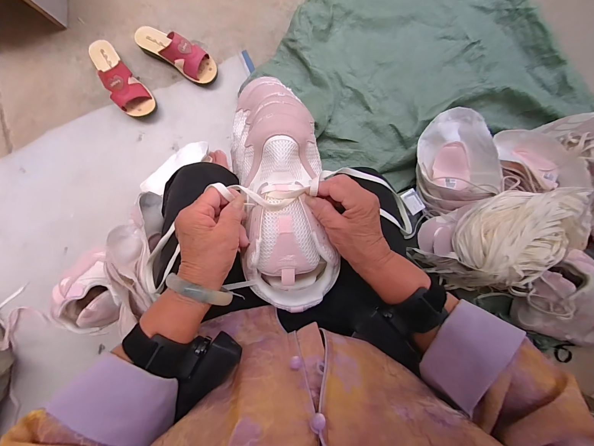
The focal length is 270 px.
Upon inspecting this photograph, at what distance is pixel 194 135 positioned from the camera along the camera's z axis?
779mm

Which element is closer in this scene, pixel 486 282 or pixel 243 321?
pixel 243 321

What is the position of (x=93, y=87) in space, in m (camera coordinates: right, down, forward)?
(-0.553, -0.367, 0.746)

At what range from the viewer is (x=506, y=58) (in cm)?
80.3

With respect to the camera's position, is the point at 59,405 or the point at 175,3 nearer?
the point at 59,405

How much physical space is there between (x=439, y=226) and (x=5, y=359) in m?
1.065

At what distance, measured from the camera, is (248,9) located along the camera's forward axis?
31.04 inches

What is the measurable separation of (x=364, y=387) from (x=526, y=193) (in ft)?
1.939

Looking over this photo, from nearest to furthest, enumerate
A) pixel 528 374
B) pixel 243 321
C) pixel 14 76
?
1. pixel 528 374
2. pixel 243 321
3. pixel 14 76

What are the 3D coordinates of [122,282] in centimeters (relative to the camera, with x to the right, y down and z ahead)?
(-28.3, 9.7, 44.5)

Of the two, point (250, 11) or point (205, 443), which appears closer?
point (205, 443)

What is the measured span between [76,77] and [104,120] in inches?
5.42

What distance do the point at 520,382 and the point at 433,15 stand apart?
0.939 metres

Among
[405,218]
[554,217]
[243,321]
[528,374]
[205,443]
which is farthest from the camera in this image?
[554,217]

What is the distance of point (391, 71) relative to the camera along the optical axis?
793 mm

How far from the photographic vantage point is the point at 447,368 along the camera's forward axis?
9.88 inches

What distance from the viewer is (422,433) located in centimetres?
20.9

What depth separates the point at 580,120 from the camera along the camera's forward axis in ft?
2.164

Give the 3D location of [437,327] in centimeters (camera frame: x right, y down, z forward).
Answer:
(13.6, 10.2, 26.7)

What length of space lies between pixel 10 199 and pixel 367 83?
3.305 ft

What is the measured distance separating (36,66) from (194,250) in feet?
2.888

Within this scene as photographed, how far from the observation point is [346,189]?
0.973ft

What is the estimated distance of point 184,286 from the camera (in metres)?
0.254
